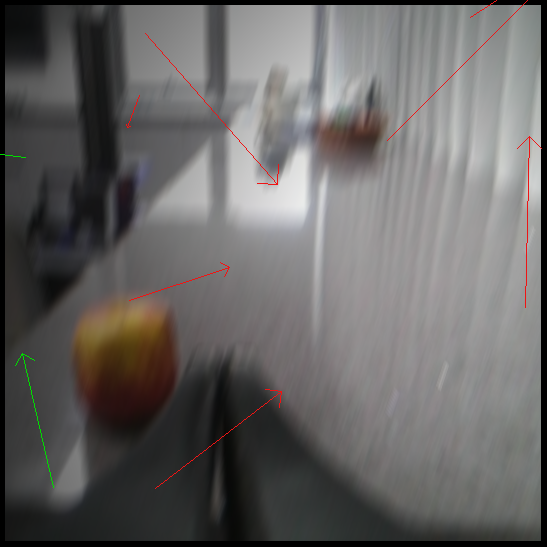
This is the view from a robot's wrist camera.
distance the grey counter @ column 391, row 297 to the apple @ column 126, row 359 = 32.2 cm
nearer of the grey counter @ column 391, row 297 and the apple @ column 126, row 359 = the apple
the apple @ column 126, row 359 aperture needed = 6.3 cm
